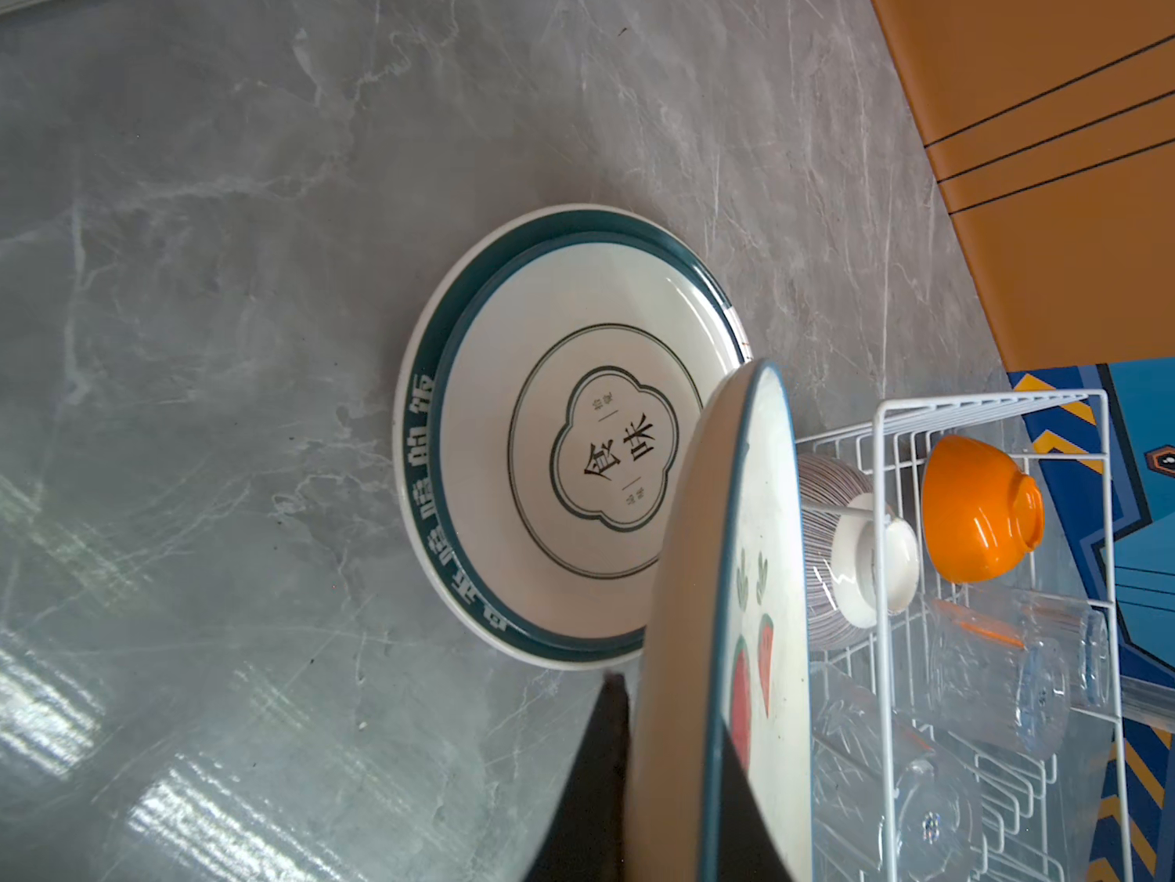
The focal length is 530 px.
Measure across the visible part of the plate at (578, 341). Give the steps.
True span ≈ 18.2 cm
Edges: (474, 631), (628, 213)
Apparent span = √((628 - 474)² + (631 - 213)²) = 445 px
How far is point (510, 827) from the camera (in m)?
0.243
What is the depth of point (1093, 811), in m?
0.697
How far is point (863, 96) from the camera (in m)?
0.446
